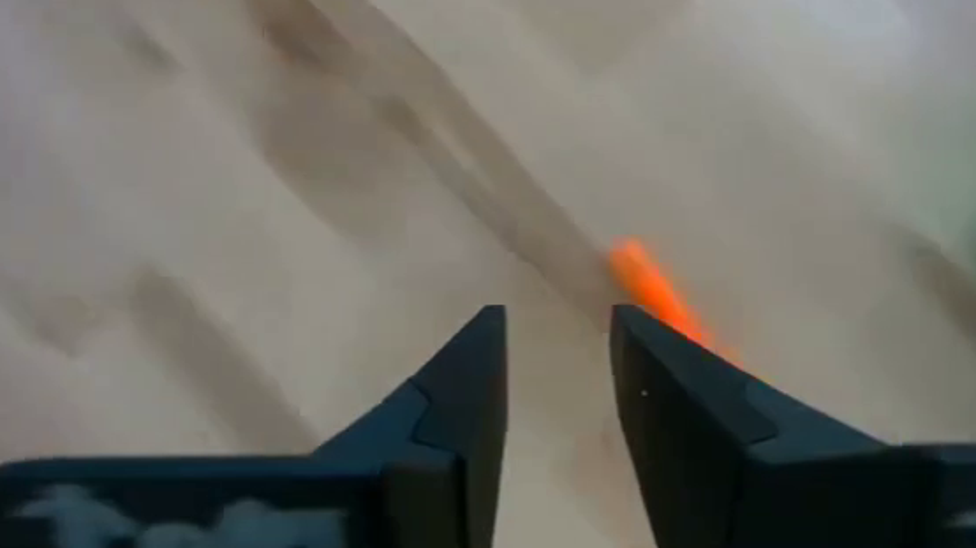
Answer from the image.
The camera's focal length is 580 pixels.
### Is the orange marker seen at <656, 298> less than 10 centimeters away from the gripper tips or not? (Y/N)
Y

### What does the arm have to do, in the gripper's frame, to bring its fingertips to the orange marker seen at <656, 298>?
3.2 centimeters to the right, 2.2 centimeters down, 6.0 centimeters forward

